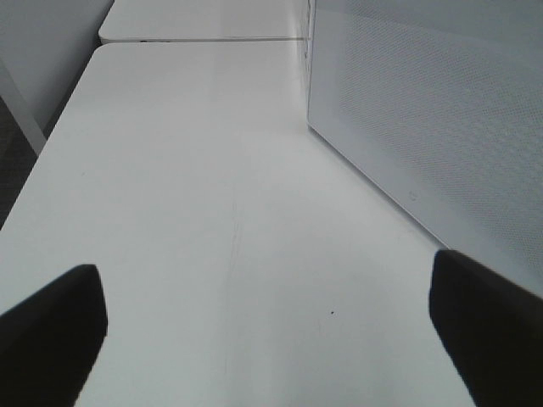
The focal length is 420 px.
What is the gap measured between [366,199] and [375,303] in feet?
0.41

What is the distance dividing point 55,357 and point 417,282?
0.36m

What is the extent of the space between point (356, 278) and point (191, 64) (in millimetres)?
445

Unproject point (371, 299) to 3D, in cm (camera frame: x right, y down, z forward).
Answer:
(9.4, 10.7, 39.0)

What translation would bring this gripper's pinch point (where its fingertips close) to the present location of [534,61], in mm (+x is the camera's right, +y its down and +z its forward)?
(167, -110, 146)

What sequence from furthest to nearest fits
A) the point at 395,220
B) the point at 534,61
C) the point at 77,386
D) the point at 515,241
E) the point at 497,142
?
the point at 395,220
the point at 515,241
the point at 497,142
the point at 534,61
the point at 77,386

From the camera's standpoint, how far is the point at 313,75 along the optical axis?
0.49 meters

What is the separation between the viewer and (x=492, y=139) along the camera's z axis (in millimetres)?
318

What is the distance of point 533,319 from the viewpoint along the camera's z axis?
8.2 centimetres

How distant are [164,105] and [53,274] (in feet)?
0.93

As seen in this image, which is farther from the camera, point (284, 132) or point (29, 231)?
point (284, 132)

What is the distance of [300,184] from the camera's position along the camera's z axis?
492 millimetres

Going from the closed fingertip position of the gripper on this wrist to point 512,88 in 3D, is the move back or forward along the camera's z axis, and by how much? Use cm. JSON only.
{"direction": "forward", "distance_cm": 16.6}

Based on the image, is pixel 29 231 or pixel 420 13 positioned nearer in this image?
pixel 420 13

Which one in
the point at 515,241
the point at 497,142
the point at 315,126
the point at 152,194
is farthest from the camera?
the point at 315,126

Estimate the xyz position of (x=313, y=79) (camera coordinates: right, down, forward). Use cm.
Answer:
(5.1, -12.5, 49.4)

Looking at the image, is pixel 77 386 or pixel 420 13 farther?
pixel 420 13

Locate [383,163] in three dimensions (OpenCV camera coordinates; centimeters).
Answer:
(12.1, -2.3, 44.8)

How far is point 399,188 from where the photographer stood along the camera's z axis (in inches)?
17.51

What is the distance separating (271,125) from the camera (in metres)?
0.57

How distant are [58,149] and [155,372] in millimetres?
332

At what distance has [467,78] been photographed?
0.32 metres

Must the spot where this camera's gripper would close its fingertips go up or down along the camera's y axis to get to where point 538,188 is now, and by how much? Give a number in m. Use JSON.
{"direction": "up", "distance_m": 0.029}

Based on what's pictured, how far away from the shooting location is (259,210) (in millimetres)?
466

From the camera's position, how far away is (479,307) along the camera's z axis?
0.10 meters

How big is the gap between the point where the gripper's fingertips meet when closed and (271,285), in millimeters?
289

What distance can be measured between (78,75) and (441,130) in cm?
59.9
